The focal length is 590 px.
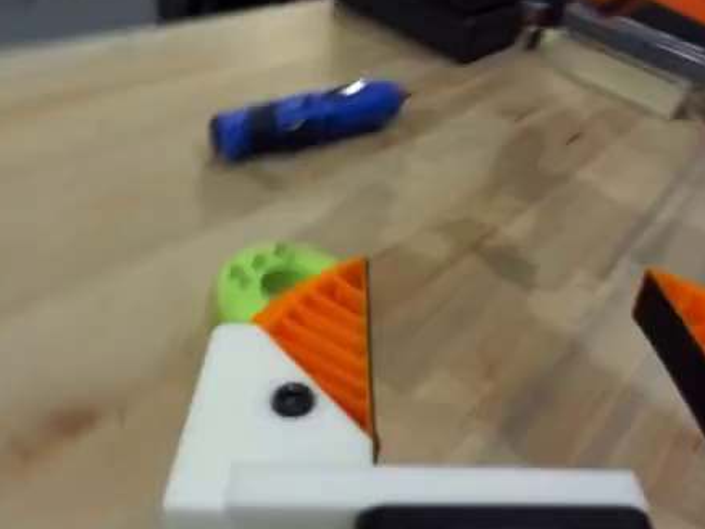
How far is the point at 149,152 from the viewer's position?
486 mm

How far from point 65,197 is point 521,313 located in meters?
0.339

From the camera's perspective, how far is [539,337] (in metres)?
0.414

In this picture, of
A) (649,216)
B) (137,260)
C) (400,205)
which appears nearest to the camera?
(137,260)

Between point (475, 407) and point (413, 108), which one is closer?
point (475, 407)

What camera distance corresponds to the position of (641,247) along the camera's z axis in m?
0.528

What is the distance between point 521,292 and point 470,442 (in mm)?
148

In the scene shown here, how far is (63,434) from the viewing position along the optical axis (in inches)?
11.53

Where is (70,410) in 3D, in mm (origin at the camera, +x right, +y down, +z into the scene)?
(-143, 74, 303)

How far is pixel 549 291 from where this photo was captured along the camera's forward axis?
1.489 feet

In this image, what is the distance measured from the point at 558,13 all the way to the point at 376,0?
0.974 ft

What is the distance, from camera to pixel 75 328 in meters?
0.341

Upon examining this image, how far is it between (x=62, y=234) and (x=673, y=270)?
49.0 centimetres

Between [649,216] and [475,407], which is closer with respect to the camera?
[475,407]

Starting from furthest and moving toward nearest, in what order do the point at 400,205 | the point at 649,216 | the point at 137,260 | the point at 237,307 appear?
1. the point at 649,216
2. the point at 400,205
3. the point at 137,260
4. the point at 237,307

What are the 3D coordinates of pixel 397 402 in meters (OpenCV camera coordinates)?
(0.027, 0.082, 0.348)

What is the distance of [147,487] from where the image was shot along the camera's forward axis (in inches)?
11.10

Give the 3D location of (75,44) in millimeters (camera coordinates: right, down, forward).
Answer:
(-282, -224, 604)

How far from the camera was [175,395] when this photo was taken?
321 millimetres

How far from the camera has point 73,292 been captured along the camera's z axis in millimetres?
360

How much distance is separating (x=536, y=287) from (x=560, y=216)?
115mm

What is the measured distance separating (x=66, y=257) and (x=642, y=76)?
0.738 m
